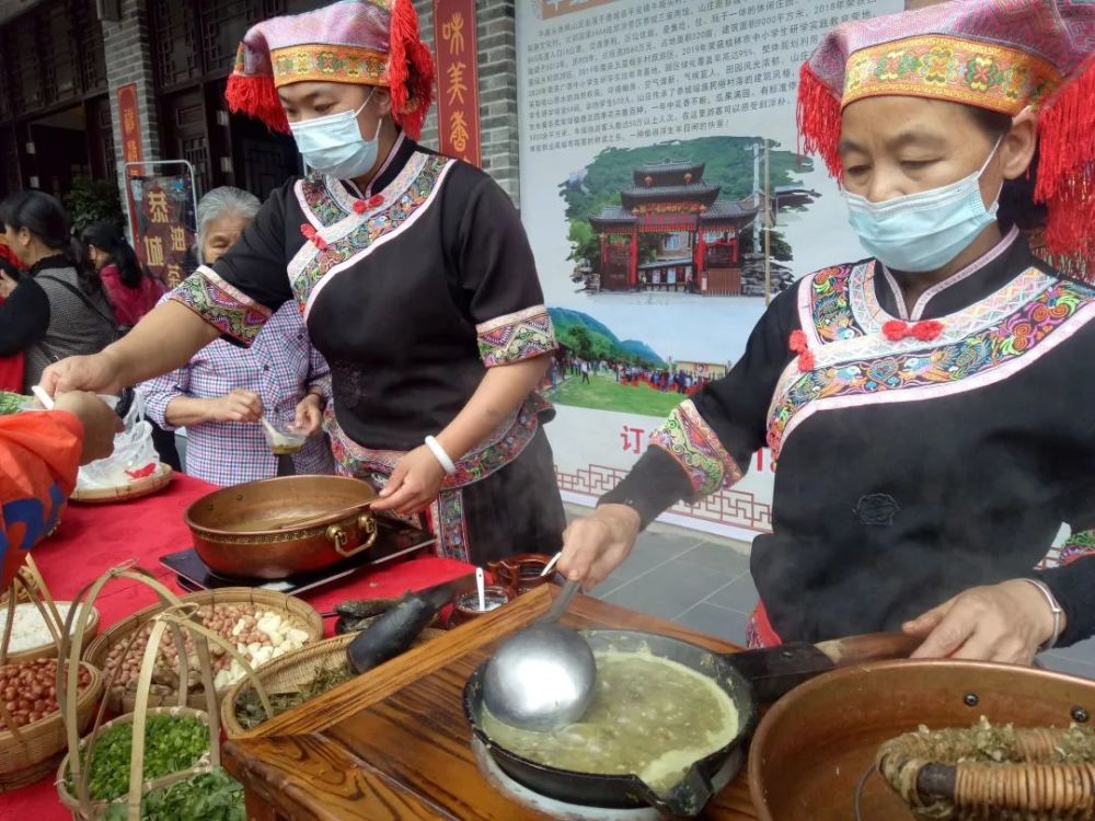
### From this photo, how wide is the metal ladle?
[a] 0.05 meters
[b] 0.10 meters
[c] 0.03 meters
[d] 0.07 meters
b

### Compare the depth of the embroidered sleeve cuff near x=222, y=305 and the bamboo basket near x=198, y=598; which is closer to the camera?
[a] the bamboo basket
[b] the embroidered sleeve cuff
a

### How far back from the lens is the blue face mask near x=923, y=223?
[a] 1.14 meters
[b] 0.53 meters
[c] 5.43 meters
[d] 2.49 meters
a

